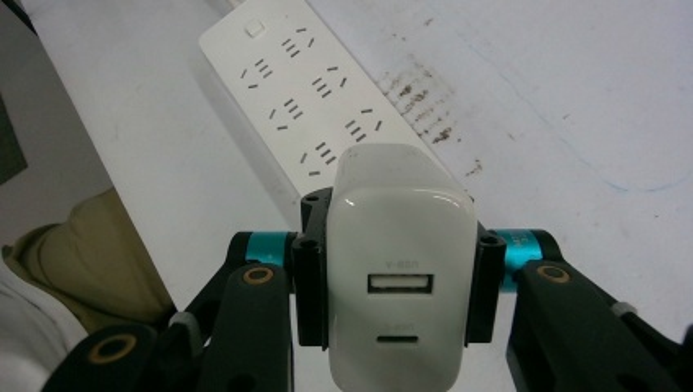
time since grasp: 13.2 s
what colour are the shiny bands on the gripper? teal blue
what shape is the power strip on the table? it's a long flat rectangle with rounded corners.
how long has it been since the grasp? 13.2 s
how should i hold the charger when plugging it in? grip it firmly by the sides and keep clear of the metal prongs.
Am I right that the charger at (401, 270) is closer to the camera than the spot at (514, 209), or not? yes
